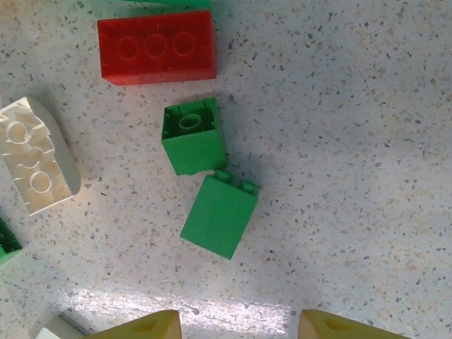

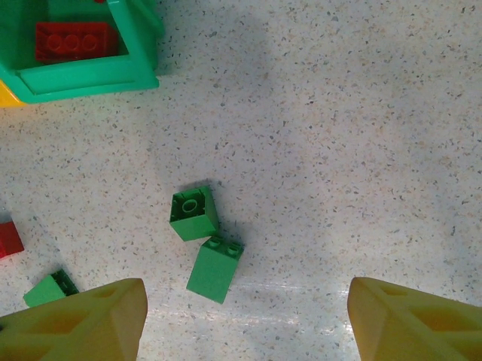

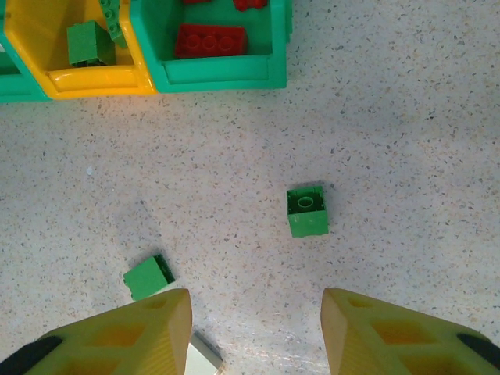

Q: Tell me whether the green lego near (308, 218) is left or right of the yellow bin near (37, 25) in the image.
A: Right
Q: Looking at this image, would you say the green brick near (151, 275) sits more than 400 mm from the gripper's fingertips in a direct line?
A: No
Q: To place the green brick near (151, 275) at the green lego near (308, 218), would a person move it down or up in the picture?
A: Up
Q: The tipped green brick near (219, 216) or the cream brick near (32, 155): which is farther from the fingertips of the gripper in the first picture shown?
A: The cream brick
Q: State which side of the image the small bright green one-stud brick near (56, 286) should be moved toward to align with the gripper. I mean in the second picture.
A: Right
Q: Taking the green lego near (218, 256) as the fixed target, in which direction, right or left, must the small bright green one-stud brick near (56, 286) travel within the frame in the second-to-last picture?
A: Right
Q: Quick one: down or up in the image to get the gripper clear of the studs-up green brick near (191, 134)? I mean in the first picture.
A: Down
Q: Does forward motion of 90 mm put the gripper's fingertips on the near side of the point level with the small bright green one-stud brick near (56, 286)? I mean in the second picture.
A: Yes
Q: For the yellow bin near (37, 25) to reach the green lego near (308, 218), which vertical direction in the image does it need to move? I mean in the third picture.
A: Down
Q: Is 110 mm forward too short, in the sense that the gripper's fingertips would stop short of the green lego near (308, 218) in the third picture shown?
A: Yes
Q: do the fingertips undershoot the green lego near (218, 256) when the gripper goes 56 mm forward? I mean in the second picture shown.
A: Yes
